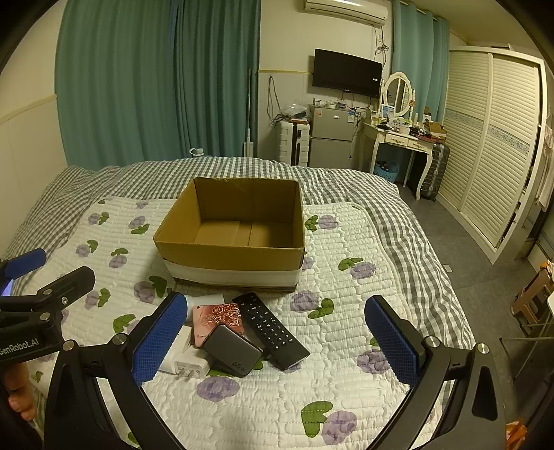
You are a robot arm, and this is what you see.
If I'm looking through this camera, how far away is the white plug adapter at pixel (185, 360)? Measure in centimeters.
approximately 21.4 centimeters
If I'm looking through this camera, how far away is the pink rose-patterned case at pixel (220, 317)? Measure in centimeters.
approximately 28.2 centimeters
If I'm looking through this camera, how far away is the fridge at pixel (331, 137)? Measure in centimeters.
approximately 180.9 centimeters
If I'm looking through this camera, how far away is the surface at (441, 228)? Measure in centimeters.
approximately 161.0 centimeters
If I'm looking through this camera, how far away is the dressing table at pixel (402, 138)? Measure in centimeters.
approximately 166.1 centimeters
